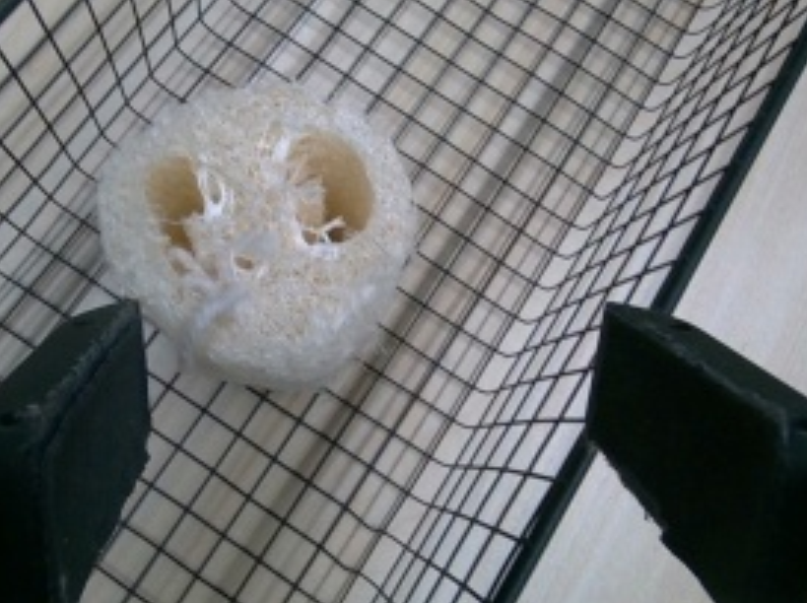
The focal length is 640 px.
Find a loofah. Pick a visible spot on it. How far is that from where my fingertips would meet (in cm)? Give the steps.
Where the fingertips would meet: pixel (368, 344), depth ≈ 11.4 cm
Loofah: pixel (255, 229), depth ≈ 12.1 cm
Ahead = object depth - fingertip depth = 12.1 - 11.4 = 0.7 cm
Right of the fingertips ≈ -2.1 cm
Down from the fingertips ≈ -2.1 cm
Total distance = sqrt(ahead^2 + right^2 + down^2) = sqrt(0.7^2 + (-2.1)^2 + (-2.1)^2) = 3.1 cm
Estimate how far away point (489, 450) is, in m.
0.20
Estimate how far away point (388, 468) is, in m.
0.20
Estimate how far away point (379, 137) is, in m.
0.13
